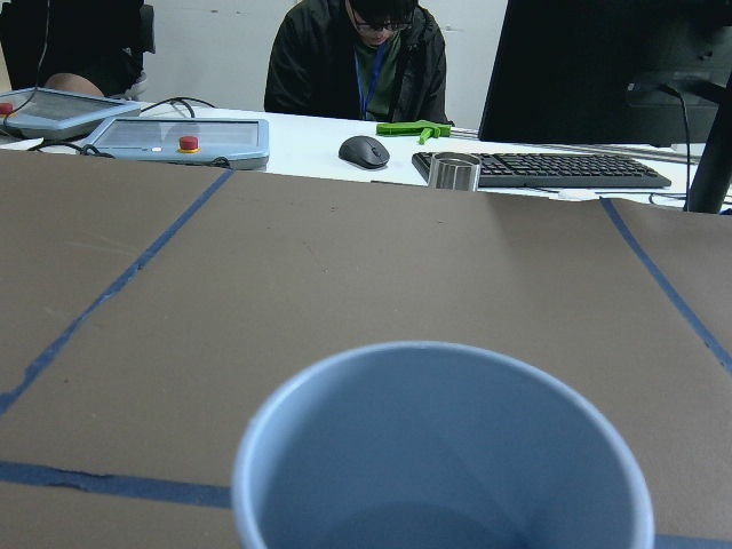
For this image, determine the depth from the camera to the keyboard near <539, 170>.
36.2 in
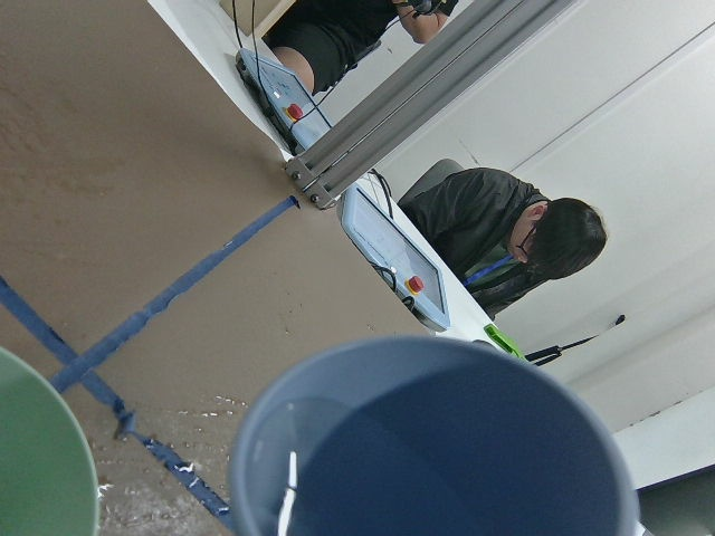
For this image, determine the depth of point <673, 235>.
93.5 in
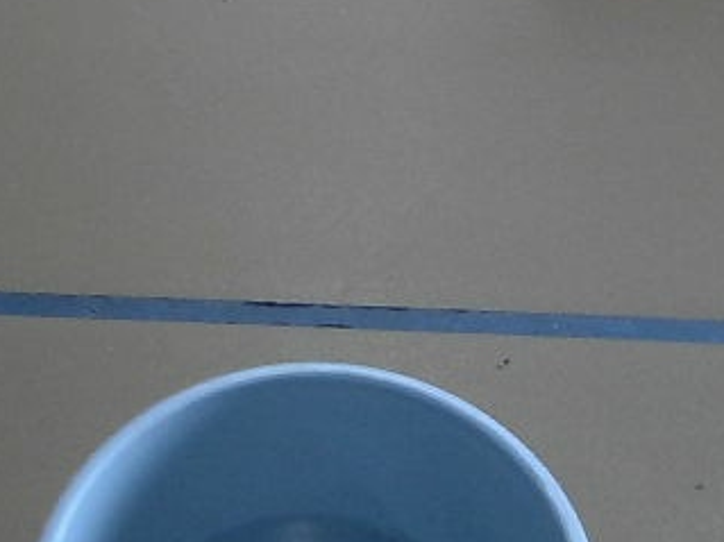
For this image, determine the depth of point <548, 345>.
13.0 in
